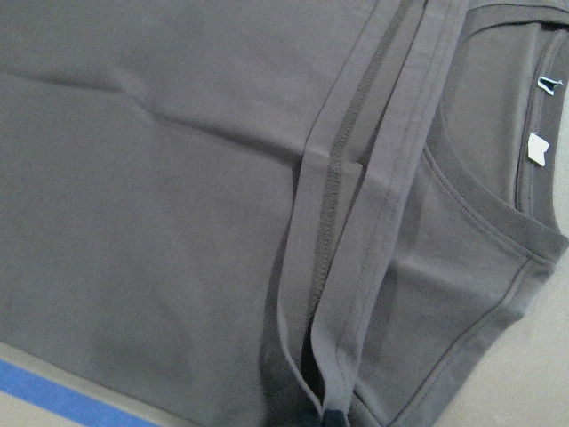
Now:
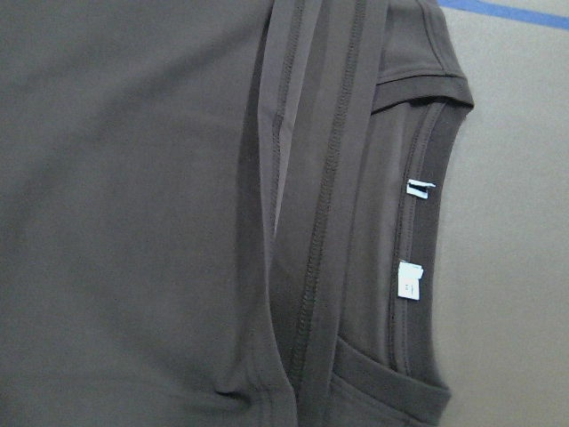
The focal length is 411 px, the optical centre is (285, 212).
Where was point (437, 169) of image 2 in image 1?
[563, 77]
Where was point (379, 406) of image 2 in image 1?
[505, 239]
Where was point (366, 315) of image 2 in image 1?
[499, 166]
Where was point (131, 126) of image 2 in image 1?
out of view
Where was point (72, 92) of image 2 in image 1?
out of view
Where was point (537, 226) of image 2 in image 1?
out of view
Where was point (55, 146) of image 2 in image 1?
out of view
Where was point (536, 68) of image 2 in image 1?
out of view
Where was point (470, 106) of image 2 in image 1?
out of view
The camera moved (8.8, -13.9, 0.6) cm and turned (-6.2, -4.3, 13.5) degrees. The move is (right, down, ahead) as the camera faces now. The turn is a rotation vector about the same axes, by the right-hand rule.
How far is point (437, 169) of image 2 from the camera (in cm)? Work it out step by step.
Match in image 1: (563, 77)
Lens distortion: small
With the camera's turn undone = (563, 77) rotated by (6.2, 4.3, -13.5) degrees = (577, -56)
Parallax in y = -56 - 169 = -225 px
Pixels from centre = -56 - 212 = -268 px
Depth = (focal length · move down - pixels from centre · move ahead) / parallax = (411 · (-13.9) - (-268) · 0.6) / (-225) = (-5712.9 - (-160.8)) / (-225) = -5552.1 / (-225) = 24.7 cm
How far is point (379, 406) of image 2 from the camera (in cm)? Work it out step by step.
Match in image 1: (505, 239)
Lens distortion: small
With the camera's turn undone = (505, 239) rotated by (6.2, 4.3, -13.5) degrees = (542, 137)
Parallax in y = 137 - 406 = -269 px
Pixels from centre = 137 - 212 = -75 px
Depth = (focal length · move down - pixels from centre · move ahead) / parallax = (411 · (-13.9) - (-75) · 0.6) / (-269) = (-5712.9 - (-45)) / (-269) = -5667.9 / (-269) = 21.1 cm
